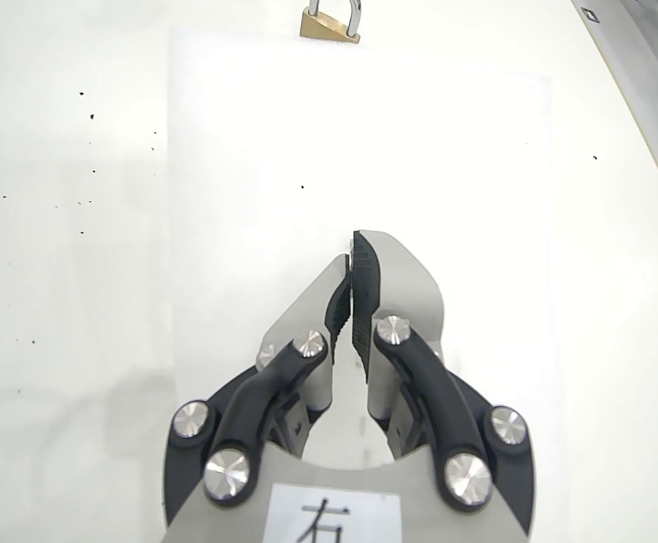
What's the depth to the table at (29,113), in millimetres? 196mm
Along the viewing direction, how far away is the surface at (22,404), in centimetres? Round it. 16cm
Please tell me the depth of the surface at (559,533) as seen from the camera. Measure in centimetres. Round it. 19cm
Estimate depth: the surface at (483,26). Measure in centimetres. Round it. 30cm
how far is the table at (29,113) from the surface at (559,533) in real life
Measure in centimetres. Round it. 43cm
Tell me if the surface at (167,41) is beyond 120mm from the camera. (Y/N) Y
